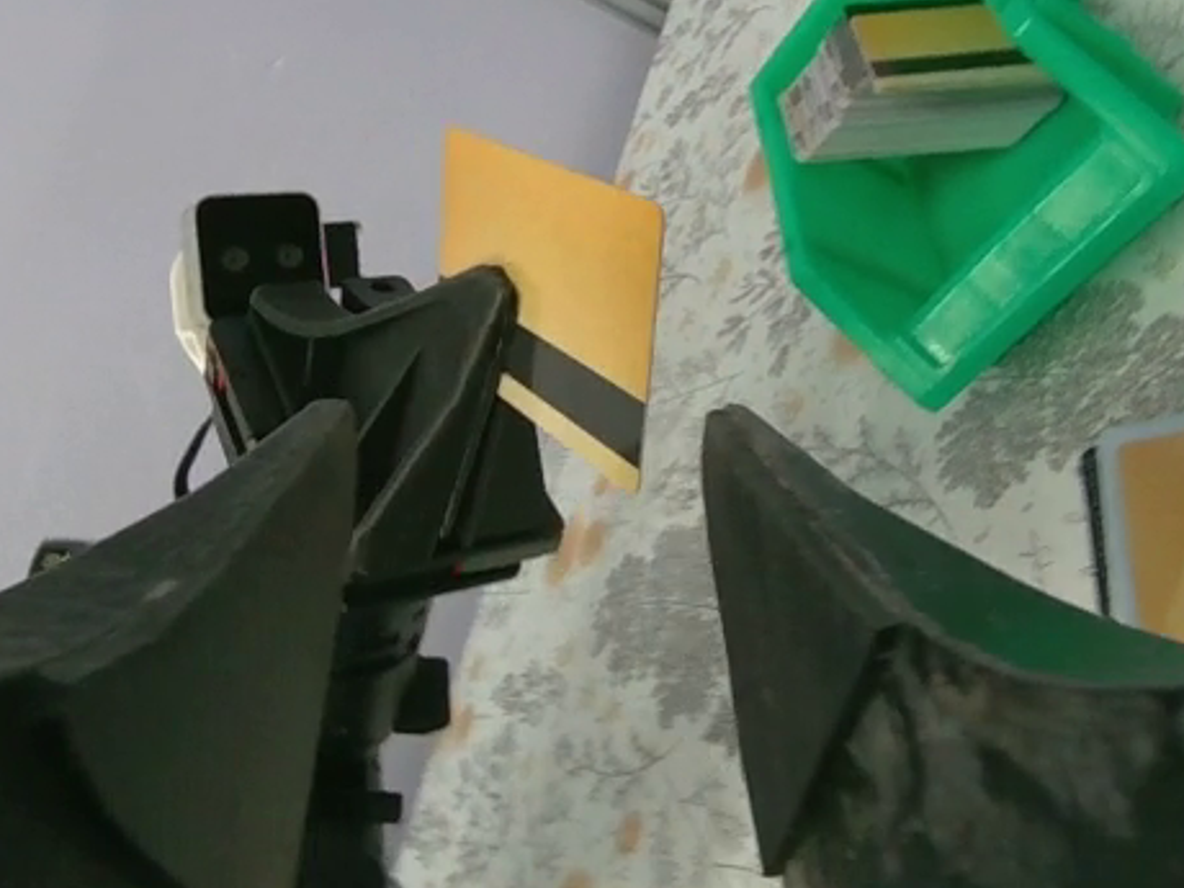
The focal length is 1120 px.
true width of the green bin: 13 cm
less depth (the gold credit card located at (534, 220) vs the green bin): the gold credit card
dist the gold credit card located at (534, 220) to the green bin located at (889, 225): 26 cm
